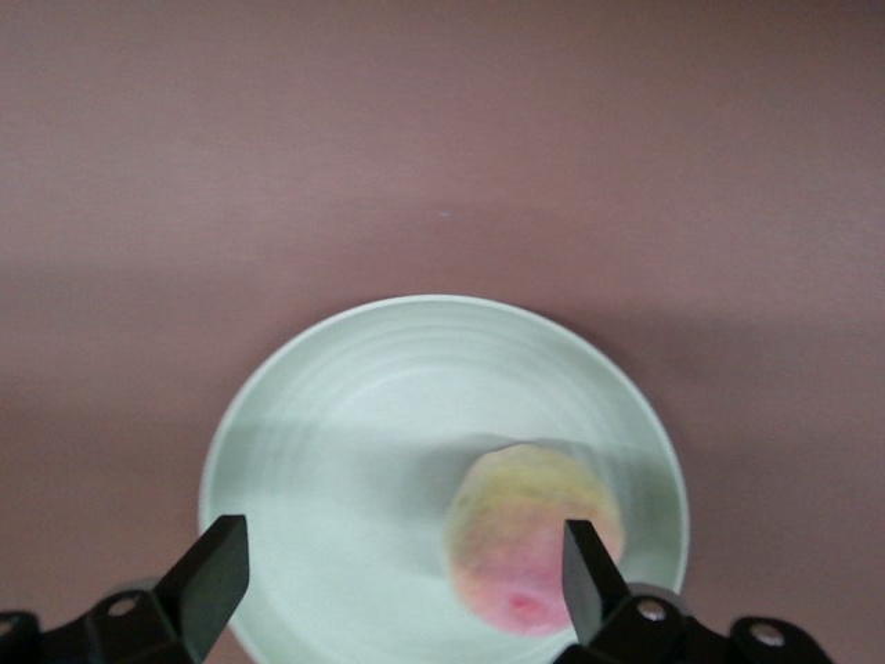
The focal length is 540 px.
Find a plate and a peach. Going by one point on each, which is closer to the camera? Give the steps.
Plate: pixel (342, 450), depth ≈ 26.7 cm
Peach: pixel (515, 501), depth ≈ 20.6 cm
Depths: 20.6 < 26.7
Closer: peach
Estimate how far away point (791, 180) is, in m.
0.24
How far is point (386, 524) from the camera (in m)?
0.27
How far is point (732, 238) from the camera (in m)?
0.25
